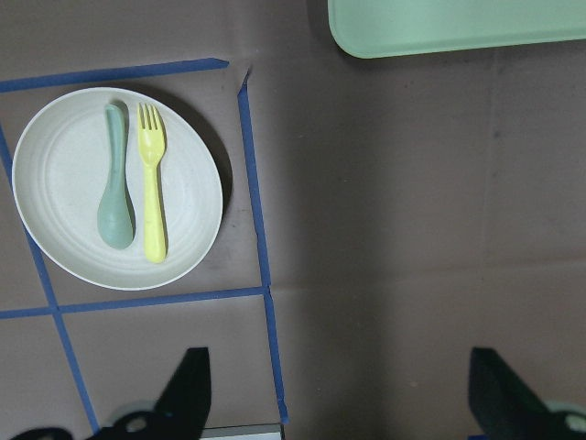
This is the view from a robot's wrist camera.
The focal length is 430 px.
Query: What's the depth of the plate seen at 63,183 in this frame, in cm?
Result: approximately 43.3 cm
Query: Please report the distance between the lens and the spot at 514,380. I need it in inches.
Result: approximately 4.5 in
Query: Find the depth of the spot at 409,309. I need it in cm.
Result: approximately 49.7 cm
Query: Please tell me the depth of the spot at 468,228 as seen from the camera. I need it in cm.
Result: approximately 46.3 cm
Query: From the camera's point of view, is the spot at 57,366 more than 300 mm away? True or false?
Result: true
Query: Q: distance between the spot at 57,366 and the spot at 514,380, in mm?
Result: approximately 548 mm
